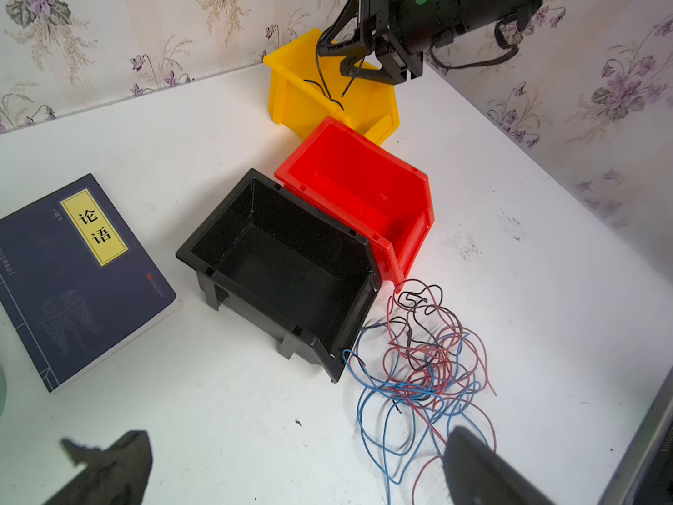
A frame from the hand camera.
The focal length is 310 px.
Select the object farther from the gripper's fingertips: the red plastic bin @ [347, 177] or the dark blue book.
The red plastic bin.

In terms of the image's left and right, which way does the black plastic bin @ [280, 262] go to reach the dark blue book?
Left.

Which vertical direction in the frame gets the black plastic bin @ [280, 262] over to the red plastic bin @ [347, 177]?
Up.

